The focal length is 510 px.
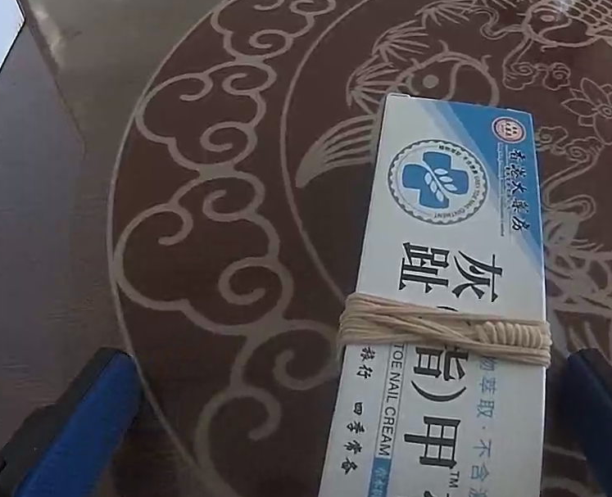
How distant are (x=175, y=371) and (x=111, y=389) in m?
0.022

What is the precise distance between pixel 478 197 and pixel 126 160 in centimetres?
11.2

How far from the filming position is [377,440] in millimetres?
88

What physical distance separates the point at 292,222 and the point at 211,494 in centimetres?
7.6

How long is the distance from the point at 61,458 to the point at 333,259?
85mm

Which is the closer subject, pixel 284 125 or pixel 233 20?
pixel 284 125

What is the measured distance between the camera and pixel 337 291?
13.0 centimetres

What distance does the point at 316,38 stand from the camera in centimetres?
18.6

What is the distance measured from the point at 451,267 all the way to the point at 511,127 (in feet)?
0.150

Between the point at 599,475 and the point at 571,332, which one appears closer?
the point at 599,475

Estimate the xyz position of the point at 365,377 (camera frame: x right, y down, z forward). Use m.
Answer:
(0.011, 0.025, 0.094)

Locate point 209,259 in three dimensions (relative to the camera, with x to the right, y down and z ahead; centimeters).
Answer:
(-2.7, 0.3, 13.8)

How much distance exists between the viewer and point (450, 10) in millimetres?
192

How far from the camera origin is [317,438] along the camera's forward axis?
0.111 m

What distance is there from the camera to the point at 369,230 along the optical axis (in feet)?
0.359

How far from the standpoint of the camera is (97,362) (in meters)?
0.105

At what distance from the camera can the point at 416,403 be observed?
0.296ft

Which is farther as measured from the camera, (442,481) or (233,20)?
(233,20)

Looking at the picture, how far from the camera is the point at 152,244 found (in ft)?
0.464

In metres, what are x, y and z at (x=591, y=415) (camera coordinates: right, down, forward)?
(0.059, 0.037, 0.090)

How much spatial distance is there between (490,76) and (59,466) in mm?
177

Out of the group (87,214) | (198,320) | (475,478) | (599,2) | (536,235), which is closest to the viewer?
(475,478)

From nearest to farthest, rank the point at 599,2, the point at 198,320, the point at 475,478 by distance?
the point at 475,478, the point at 198,320, the point at 599,2
